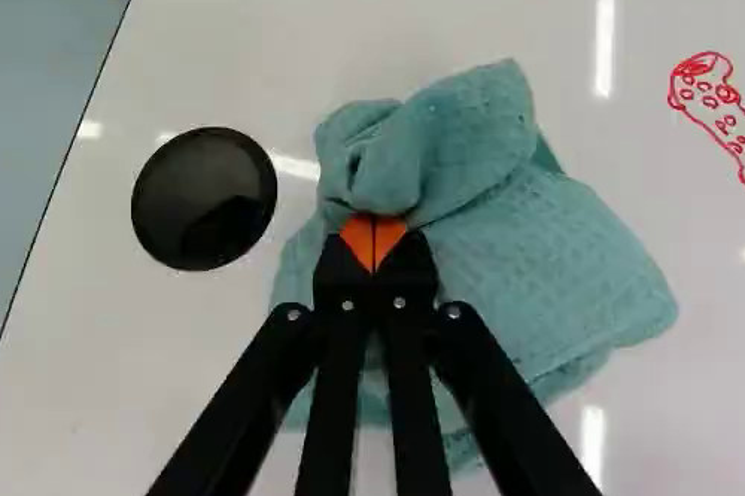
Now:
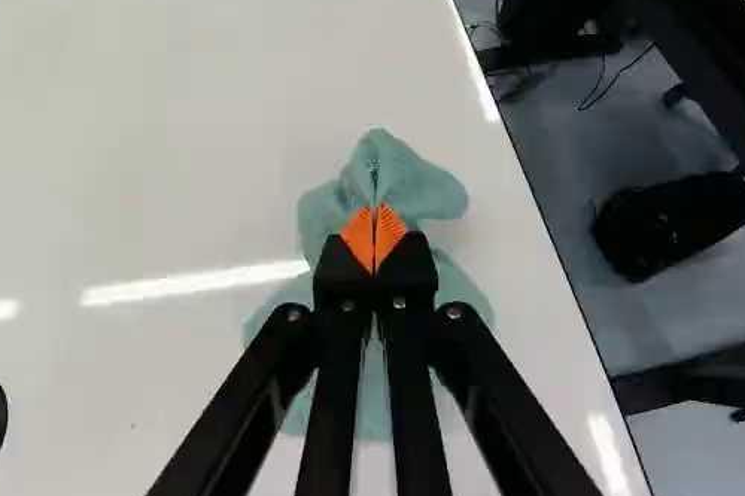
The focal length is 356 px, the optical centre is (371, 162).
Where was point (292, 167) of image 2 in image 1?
[655, 11]
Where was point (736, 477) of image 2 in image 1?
out of view
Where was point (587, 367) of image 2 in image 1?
out of view
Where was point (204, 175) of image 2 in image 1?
out of view
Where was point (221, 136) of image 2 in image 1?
out of view
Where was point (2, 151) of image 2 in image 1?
out of view
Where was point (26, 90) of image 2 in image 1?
out of view
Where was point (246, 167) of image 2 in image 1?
out of view
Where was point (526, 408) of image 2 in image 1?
on the gripper
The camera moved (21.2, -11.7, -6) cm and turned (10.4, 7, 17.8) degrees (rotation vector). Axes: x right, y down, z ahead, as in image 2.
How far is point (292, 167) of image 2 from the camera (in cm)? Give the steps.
Match in image 1: (655, 11)
Lens distortion: small
Without the rotation = (655, 11) rotated by (-10.4, -7, -17.8) degrees = (533, 29)
Disparity in x = 533 − 292 = 241 px
Pixels from centre = 533 − 371 = 162 px
Depth = (focal length × move right − pixels from centre × move ahead) / disparity = (356 × 21.2 − 162 × (-6)) / 241 = (7547.2 − (-972)) / 241 = 8519.2 / 241 = 35.3 cm
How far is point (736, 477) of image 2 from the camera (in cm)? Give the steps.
Match in image 1: out of view, so can't triangulate
Depth by eye ≈ 81.1 cm
